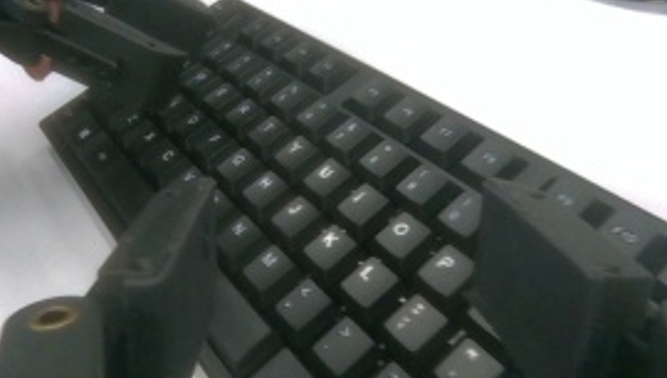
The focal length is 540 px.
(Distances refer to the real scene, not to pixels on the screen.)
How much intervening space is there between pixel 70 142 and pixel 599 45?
0.247 m

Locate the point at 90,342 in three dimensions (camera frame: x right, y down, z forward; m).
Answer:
(-0.028, 0.018, 0.061)

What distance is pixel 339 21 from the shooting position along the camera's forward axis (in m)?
0.297

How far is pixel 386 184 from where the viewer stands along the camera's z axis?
19.0cm

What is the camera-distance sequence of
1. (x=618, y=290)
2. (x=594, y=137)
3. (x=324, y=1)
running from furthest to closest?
(x=324, y=1), (x=594, y=137), (x=618, y=290)

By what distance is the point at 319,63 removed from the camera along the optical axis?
0.780 ft

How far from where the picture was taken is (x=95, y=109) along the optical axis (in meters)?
0.259

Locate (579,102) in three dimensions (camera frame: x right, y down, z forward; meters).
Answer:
(0.100, -0.035, 0.224)

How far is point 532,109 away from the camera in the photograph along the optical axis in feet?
0.744

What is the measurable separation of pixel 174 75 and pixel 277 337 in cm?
9.3

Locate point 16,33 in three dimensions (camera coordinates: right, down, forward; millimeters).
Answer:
(-97, -48, 156)

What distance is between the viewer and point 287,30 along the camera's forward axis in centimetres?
26.0

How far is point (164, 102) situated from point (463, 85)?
0.436ft

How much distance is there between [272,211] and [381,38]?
0.425 feet

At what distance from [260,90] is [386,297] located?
0.381 ft

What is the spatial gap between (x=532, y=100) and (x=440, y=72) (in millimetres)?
44

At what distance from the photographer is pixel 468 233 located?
0.168m

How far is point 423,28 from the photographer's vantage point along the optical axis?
277 mm

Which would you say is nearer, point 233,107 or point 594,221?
point 594,221

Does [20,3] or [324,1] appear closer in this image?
[20,3]

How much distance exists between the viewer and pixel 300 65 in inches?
9.48

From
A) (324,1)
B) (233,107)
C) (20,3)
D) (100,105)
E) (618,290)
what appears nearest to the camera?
(618,290)

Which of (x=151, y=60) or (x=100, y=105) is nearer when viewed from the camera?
(x=151, y=60)
